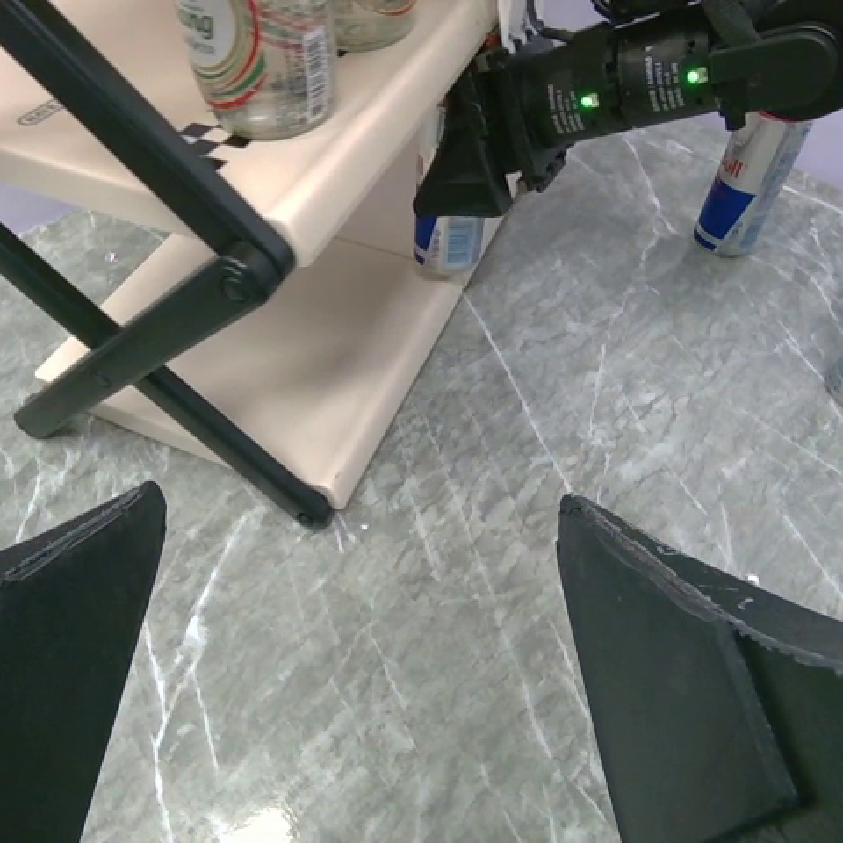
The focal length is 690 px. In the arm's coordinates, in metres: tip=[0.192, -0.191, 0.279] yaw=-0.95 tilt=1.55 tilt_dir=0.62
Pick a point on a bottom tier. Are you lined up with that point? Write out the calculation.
Bottom tier: pixel (311, 373)
Going straight down, the gripper lands at: (372, 778)
Offset right in the image ≈ -0.049 m
Offset up in the image ≈ 0.259 m
Image right, in the arm's axes = (cos(yaw), sin(yaw)) = (cos(-0.95), sin(-0.95)) = (0.582, -0.813)
Image up, in the arm's axes = (-sin(yaw), cos(yaw)) = (0.813, 0.582)
Move = offset right × image right + offset up × image up = -0.049 × (0.582, -0.813) + 0.259 × (0.813, 0.582) = (0.182, 0.191) m
Goal = tip + move = (0.192, -0.191) + (0.182, 0.191) = (0.374, 0.000) m
Length of the move = √(0.182² + 0.191²) = 0.264 m
Lined up (within 0.02 m)? 0.264 ≥ 0.02, so no
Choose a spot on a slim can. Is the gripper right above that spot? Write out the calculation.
Slim can: pixel (448, 241)
Going straight down, the gripper lands at: (372, 778)
Offset right in the image ≈ 0.049 m
Offset up in the image ≈ 0.349 m
Image right, in the arm's axes = (cos(yaw), sin(yaw)) = (cos(-0.95), sin(-0.95)) = (0.582, -0.813)
Image up, in the arm's axes = (-sin(yaw), cos(yaw)) = (0.813, 0.582)
Move = offset right × image right + offset up × image up = 0.049 × (0.582, -0.813) + 0.349 × (0.813, 0.582) = (0.312, 0.163) m
Goal = tip + move = (0.192, -0.191) + (0.312, 0.163) = (0.504, -0.028) m
Length of the move = √(0.312² + 0.163²) = 0.352 m
Lined up (within 0.02 m)? 0.352 ≥ 0.02, so no
